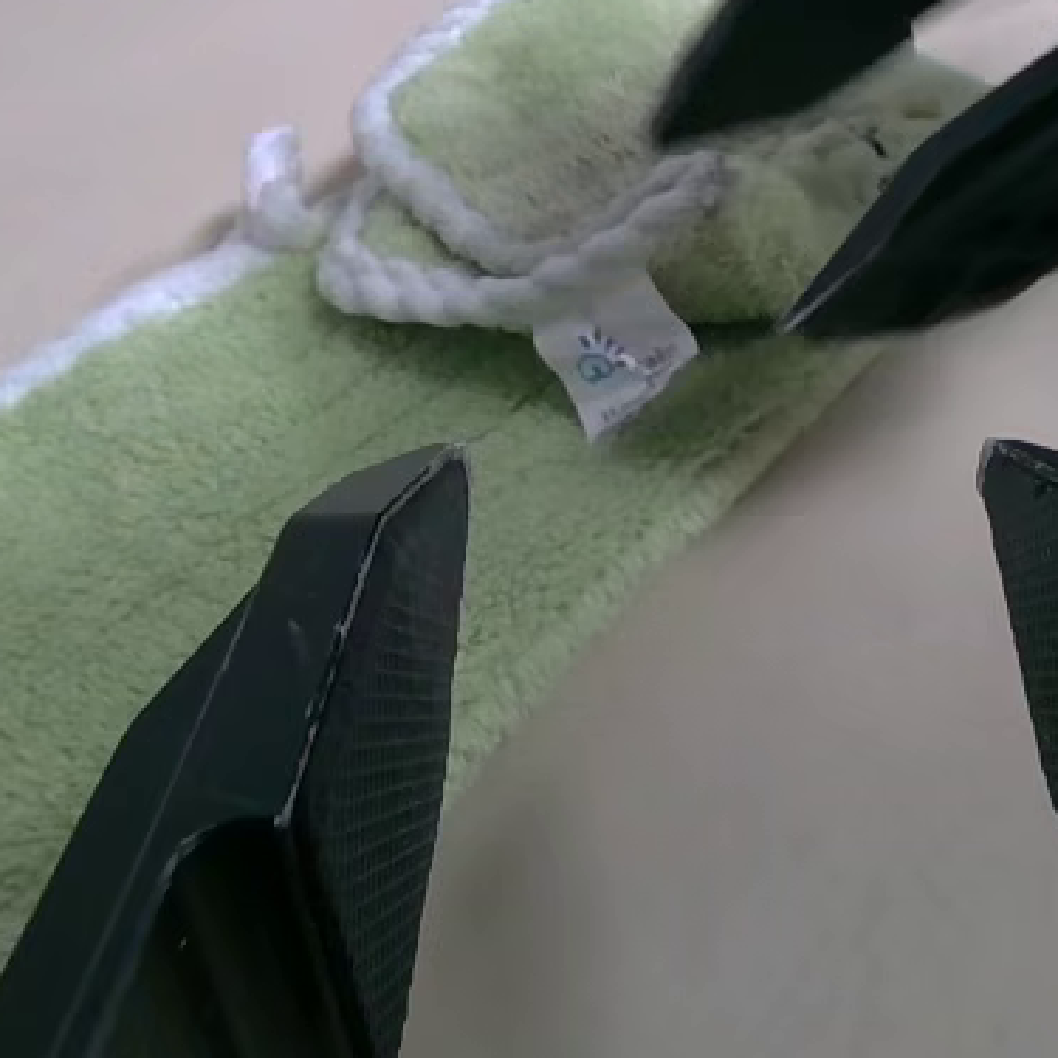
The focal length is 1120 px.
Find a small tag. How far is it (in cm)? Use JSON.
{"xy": [619, 345], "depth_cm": 19.1}
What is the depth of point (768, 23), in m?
0.20
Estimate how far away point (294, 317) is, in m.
0.21
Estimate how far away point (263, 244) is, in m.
0.23
